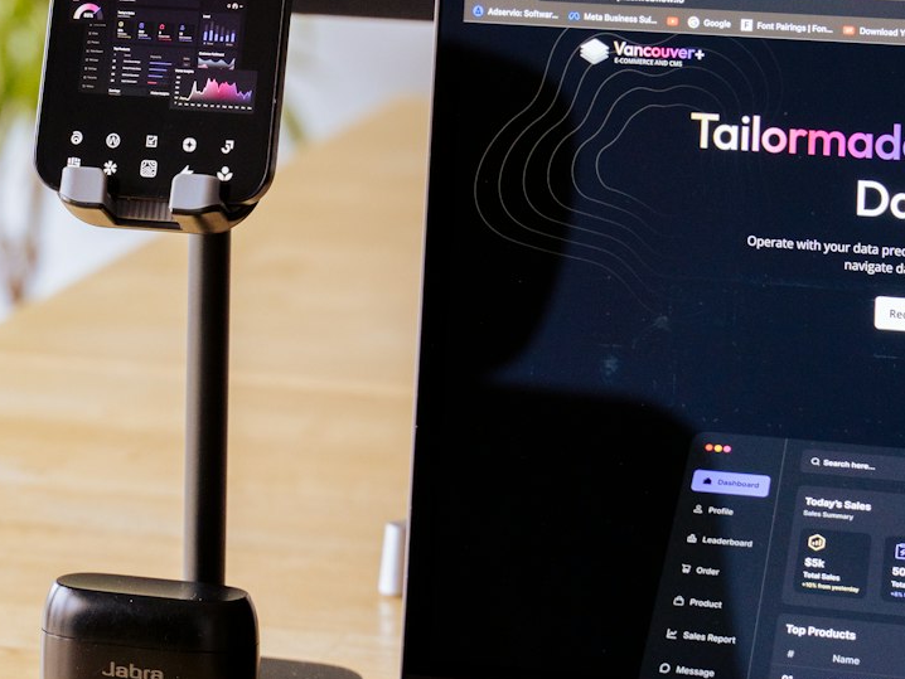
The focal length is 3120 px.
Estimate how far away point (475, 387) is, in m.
0.919
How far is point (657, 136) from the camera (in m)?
0.917
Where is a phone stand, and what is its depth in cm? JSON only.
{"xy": [206, 557], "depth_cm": 91.2}
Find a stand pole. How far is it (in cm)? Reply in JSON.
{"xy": [207, 408], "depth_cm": 91.1}
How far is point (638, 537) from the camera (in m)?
0.895
